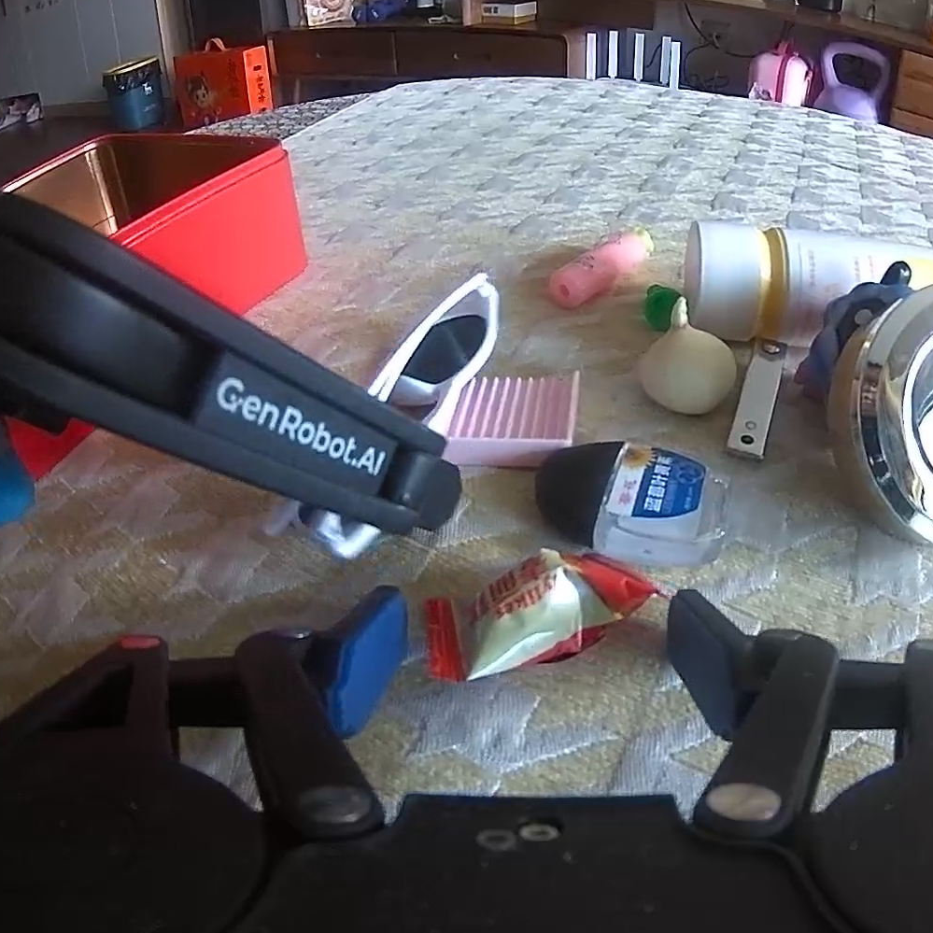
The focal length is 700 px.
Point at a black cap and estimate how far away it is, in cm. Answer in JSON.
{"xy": [578, 492], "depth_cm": 18.3}
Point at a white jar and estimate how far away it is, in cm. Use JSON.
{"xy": [799, 275], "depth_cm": 22.7}
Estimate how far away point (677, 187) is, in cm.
38.0
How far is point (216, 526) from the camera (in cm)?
18.9
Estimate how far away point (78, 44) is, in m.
2.467
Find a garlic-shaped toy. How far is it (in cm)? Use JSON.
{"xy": [687, 364], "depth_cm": 21.5}
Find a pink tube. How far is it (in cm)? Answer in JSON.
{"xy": [599, 266], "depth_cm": 27.5}
